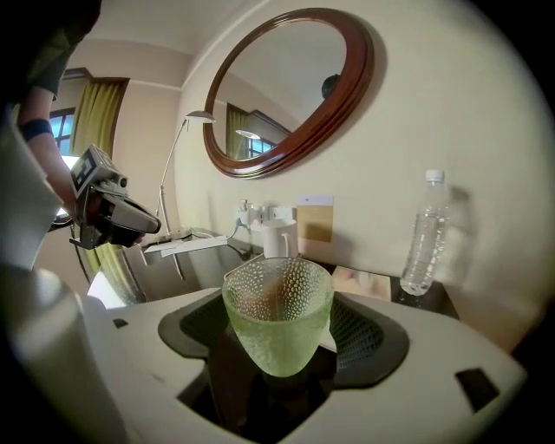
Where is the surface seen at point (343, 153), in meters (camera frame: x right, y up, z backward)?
(0.144, 0.164, -0.259)

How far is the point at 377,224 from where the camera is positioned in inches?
9.71

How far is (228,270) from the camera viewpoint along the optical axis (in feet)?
1.010

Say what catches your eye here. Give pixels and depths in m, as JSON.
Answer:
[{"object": "cup", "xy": [277, 325], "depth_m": 0.056}]

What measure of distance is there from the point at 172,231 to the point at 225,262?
495 mm

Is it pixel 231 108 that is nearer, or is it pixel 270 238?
pixel 270 238

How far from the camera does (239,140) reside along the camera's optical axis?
0.436 m

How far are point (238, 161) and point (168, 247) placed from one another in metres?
0.448

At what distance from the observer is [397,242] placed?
22.6cm

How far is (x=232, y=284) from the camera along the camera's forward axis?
0.090 metres

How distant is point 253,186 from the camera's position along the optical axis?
0.441 m

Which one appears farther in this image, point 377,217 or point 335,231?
point 335,231

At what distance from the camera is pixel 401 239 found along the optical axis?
0.220 meters

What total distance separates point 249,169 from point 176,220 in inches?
45.67

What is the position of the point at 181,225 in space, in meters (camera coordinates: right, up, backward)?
(-0.951, -0.007, -1.094)

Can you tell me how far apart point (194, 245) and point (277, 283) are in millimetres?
500

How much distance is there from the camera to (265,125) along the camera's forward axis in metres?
0.356

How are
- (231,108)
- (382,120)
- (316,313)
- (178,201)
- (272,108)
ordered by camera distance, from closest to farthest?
1. (316,313)
2. (382,120)
3. (272,108)
4. (231,108)
5. (178,201)
